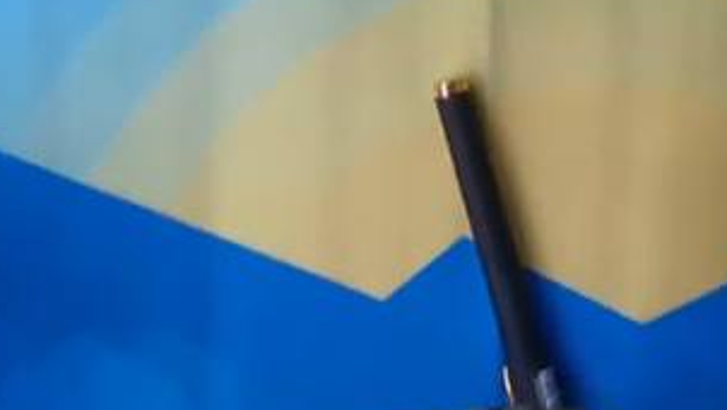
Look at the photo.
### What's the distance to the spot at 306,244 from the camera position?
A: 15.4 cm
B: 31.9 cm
B

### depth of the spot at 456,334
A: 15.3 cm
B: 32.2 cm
B

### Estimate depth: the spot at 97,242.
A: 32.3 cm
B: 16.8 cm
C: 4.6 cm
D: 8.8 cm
A

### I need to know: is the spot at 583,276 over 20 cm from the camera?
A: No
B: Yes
B

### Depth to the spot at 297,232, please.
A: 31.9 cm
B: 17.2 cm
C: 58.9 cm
A

